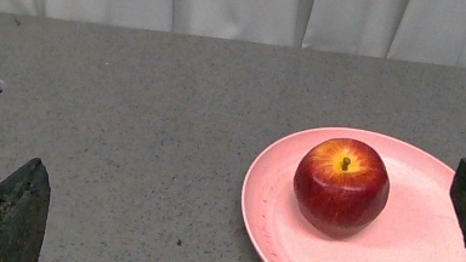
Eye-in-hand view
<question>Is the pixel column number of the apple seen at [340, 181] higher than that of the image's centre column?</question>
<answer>yes</answer>
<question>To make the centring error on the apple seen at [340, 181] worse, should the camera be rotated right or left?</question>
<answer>left</answer>
